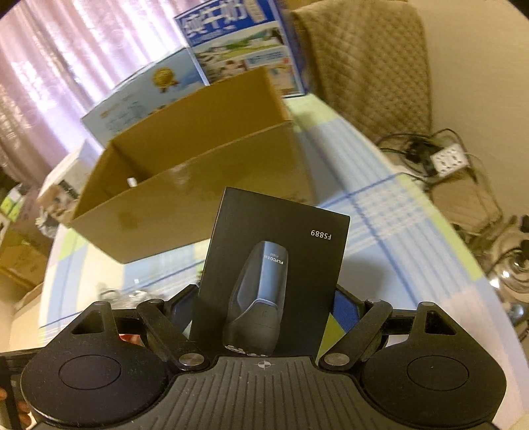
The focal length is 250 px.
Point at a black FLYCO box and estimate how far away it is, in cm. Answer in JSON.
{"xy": [274, 257], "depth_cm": 11.3}
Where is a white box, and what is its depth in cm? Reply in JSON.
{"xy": [168, 79], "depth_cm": 41.3}
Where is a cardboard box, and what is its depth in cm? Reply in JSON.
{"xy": [184, 152], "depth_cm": 45.2}
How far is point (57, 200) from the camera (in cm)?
46.2
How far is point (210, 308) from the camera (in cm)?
11.4
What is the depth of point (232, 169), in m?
0.25
